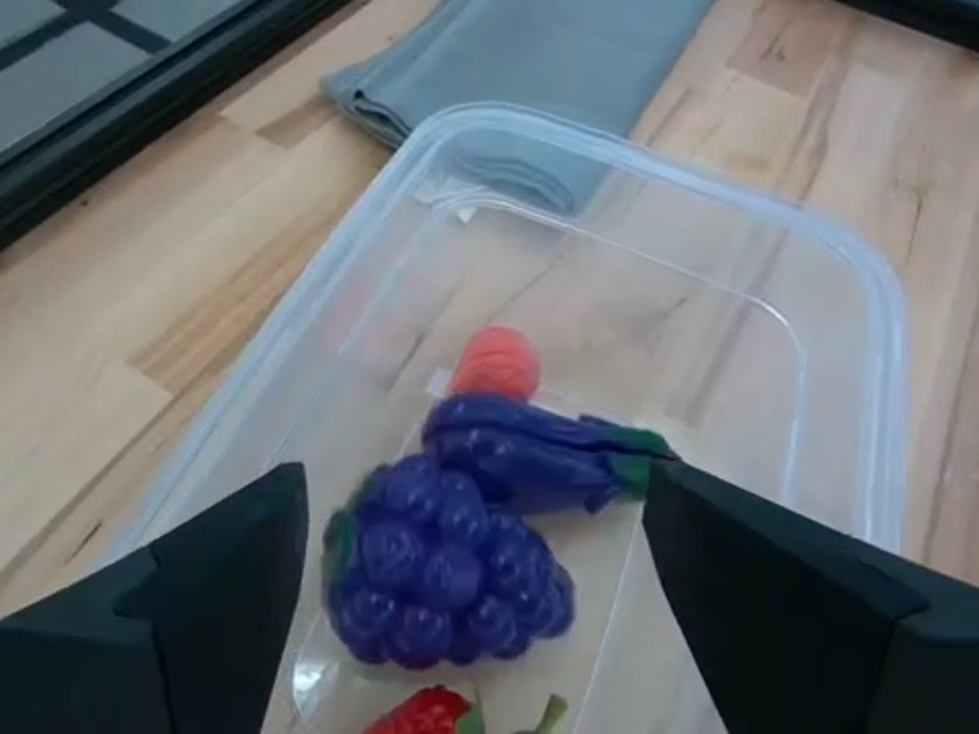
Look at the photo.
- How long is a straight line from the fingertips to the tupperware at column 704, row 304? Measure in centimeters. Tell me briefly.
- It's 18.7cm.
